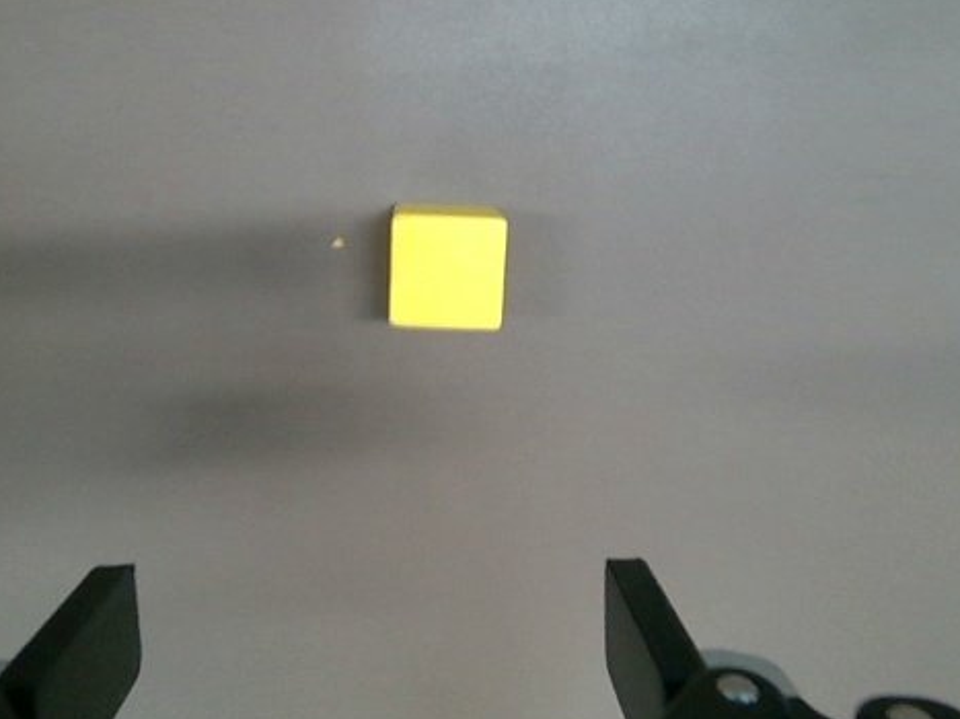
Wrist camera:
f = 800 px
Question: Say how far the tool tip is from the yellow block. Tell me briefly.
Answer: About 18.9 cm.

